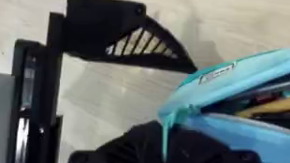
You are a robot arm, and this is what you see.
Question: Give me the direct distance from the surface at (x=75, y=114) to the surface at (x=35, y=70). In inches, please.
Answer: It comes to 8.1 inches.

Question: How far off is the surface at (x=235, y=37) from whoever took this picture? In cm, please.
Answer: Around 33.3 centimeters.

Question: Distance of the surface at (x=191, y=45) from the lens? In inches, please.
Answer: 13.9 inches from the camera.

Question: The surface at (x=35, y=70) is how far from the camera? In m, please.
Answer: The depth is 0.214 meters.

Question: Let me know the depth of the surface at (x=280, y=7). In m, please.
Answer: 0.317 meters or so.

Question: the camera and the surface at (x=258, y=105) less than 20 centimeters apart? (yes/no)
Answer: no

